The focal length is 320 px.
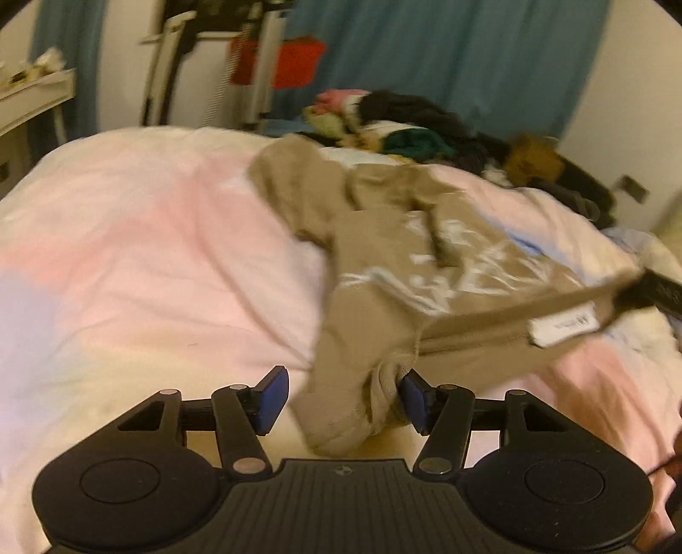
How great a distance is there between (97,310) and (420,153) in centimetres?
112.6

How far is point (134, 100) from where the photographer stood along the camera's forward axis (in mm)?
1218

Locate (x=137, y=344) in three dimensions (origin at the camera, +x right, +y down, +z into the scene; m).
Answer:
(-0.143, 0.035, 0.182)

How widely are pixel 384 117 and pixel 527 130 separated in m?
1.117

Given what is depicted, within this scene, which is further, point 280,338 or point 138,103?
point 138,103

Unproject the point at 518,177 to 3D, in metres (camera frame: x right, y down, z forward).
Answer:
(0.914, -0.617, 1.407)

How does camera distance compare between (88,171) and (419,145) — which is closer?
(88,171)

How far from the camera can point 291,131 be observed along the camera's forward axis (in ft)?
3.662

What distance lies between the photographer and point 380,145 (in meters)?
1.046

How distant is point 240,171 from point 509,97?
1709 millimetres

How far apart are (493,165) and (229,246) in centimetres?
149.0

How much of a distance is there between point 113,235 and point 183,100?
1.506 m

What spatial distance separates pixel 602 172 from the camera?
1243mm

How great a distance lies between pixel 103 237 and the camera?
0.237 metres

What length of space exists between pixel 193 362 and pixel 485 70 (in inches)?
68.88

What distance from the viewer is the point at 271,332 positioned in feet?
0.696

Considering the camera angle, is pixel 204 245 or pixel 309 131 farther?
pixel 309 131

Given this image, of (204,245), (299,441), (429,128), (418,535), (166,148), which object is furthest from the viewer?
(429,128)

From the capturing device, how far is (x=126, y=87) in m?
1.150

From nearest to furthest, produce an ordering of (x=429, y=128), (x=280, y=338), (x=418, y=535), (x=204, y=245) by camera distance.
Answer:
(x=418, y=535) → (x=280, y=338) → (x=204, y=245) → (x=429, y=128)

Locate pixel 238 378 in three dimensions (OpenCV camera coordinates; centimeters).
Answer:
(-6.7, 5.3, 18.7)

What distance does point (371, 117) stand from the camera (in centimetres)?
101.7

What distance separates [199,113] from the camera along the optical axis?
51.72 inches
